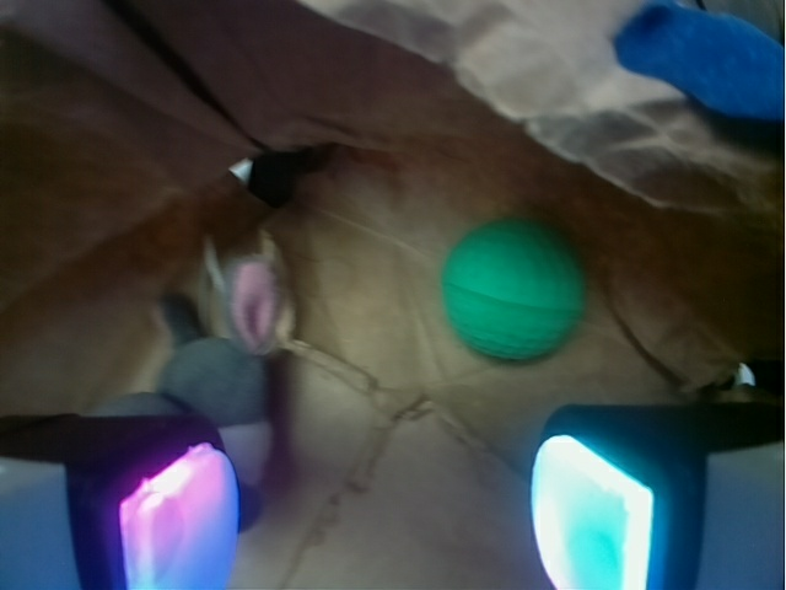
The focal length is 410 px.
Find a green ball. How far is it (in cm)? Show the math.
Location: (511, 277)
Edges: (443, 289), (583, 289)
Apparent span = 583 - 443 = 140 px
Actual span ≈ 3.8 cm
Distance from the camera = focal length × actual span / apparent span = 410 × 3.8 / 140 = 11.1 cm
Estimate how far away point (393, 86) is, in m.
0.083
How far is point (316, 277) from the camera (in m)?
0.134
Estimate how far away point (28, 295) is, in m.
0.099
